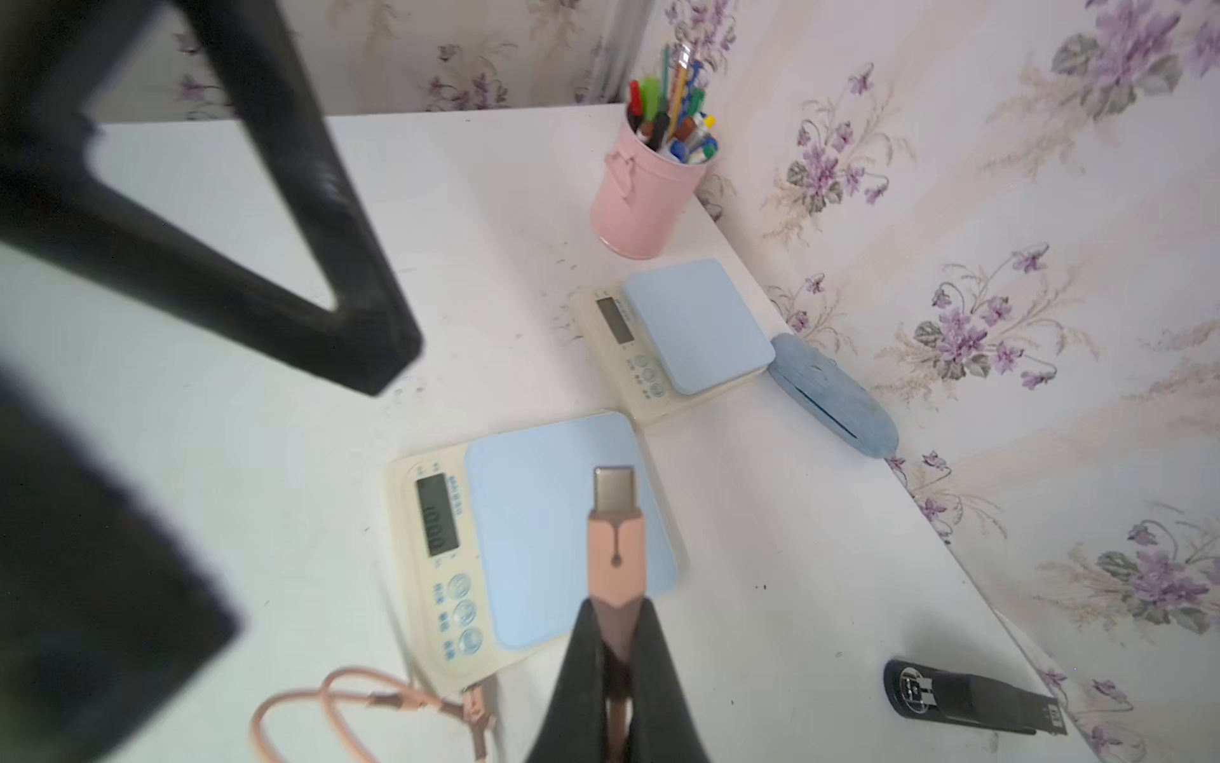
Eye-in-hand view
If this photo were rotated a quarter turn clockwise, which part would the blue case located at (831, 402) end up in, top or bottom?

bottom

Is a small leftward camera yaw a good way to centre the blue case located at (831, 402)?

no

